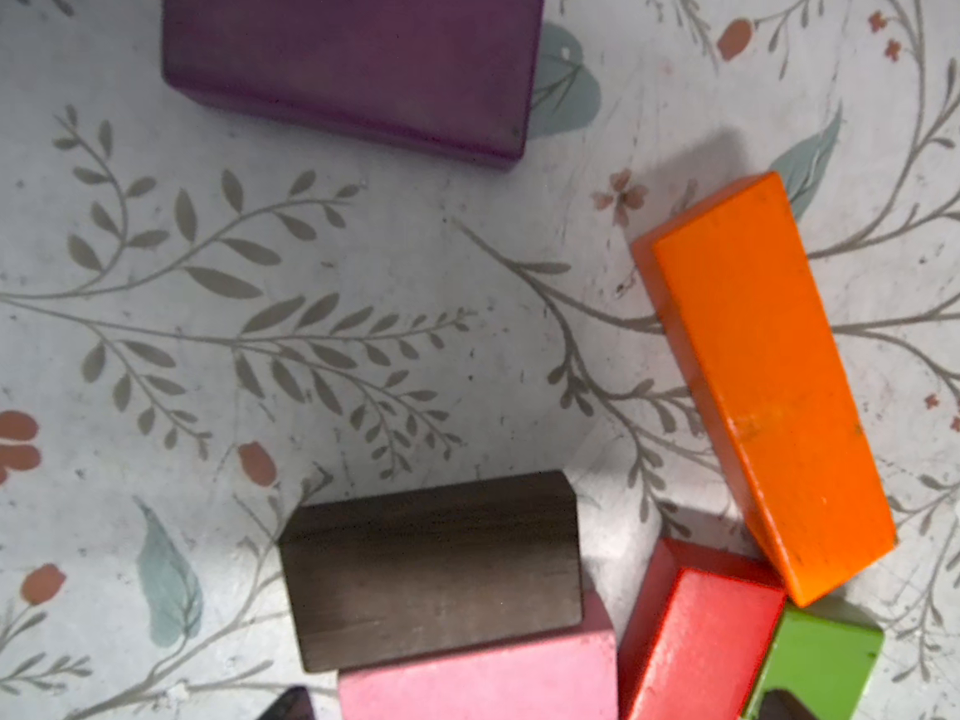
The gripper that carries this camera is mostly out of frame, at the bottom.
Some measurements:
The displacement from the fingertips to the orange bar located at (771, 389) in the end-effector frame is 0.049 m to the right, 0.037 m up and 0.044 m forward.
With respect to the fingers, the brown block located at (435, 568) is located on the left.
Centering the tool tip on the red block located at (683, 679) calls for a sideways translation of 0.034 m to the right.
The Euclidean distance from the gripper fingertips to the green cube located at (823, 663) is 0.081 m.
The move that takes the tool tip to the purple block located at (346, 33), in its own frame, is 0.032 m to the left, 0.097 m up and 0.044 m forward.
The brown block located at (435, 568) is at a depth of 0.115 m.
The camera sees the red block located at (683, 679) at a depth of 0.131 m.
